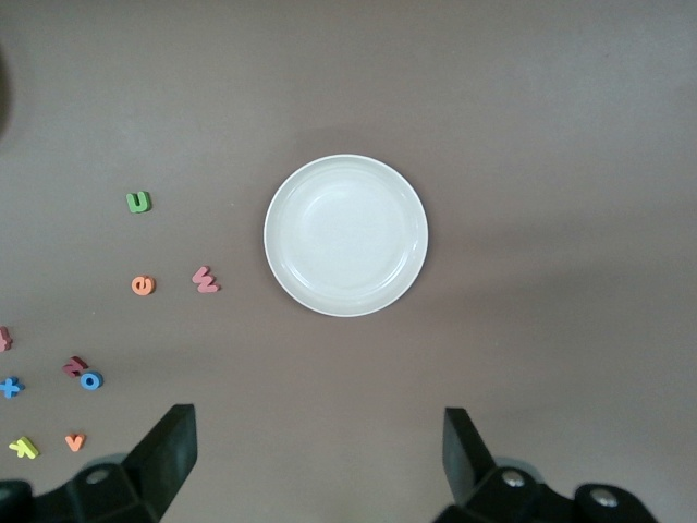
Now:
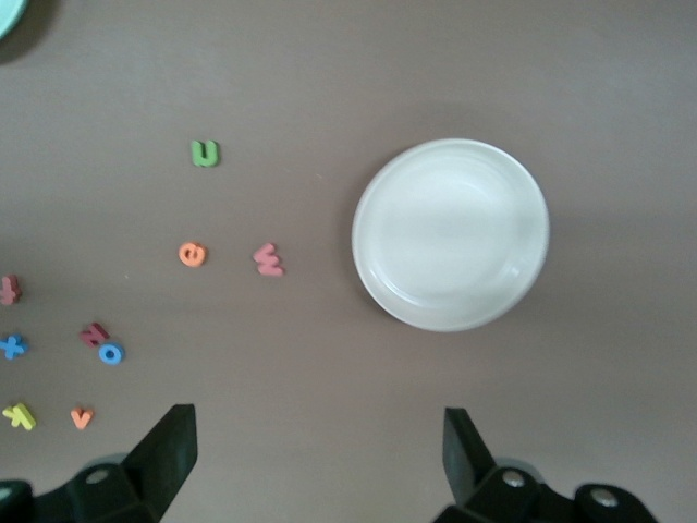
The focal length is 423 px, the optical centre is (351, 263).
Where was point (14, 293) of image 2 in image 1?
[5, 341]
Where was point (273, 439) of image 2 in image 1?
[240, 437]
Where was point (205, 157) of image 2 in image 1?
[139, 205]
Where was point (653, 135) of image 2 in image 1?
[501, 123]
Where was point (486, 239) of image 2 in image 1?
[380, 233]
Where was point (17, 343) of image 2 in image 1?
[14, 383]
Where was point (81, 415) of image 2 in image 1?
[74, 439]
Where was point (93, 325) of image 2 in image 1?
[73, 358]
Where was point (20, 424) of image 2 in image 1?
[24, 454]
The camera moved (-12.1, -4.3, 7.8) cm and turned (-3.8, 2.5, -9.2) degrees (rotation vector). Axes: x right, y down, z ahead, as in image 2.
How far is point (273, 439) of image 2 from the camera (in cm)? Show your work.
Match in image 1: (240, 437)
Lens distortion: small
With the camera's turn undone = (240, 437) rotated by (3.8, -2.5, 9.2) degrees = (199, 386)
Parallax in x = 199 − 273 = -74 px
Pixels from centre = 199 − 351 = -152 px
Depth = (focal length × move right − pixels from centre × move ahead) ÷ parallax = (423 × (-12.1) − (-152) × 7.8) ÷ (-74) = (-5118.3 − (-1185.6)) ÷ (-74) = -3932.7 ÷ (-74) = 53.1 cm
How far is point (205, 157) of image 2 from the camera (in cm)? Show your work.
Match in image 1: (139, 205)
Lens distortion: small
With the camera's turn undone = (139, 205) rotated by (3.8, -2.5, 9.2) degrees = (127, 138)
Parallax in x = 127 − 205 = -78 px
Pixels from centre = 127 − 351 = -224 px
Depth = (focal length × move right − pixels from centre × move ahead) ÷ parallax = (423 × (-12.1) − (-224) × 7.8) ÷ (-78) = (-5118.3 − (-1747.2)) ÷ (-78) = -3371.1 ÷ (-78) = 43.2 cm
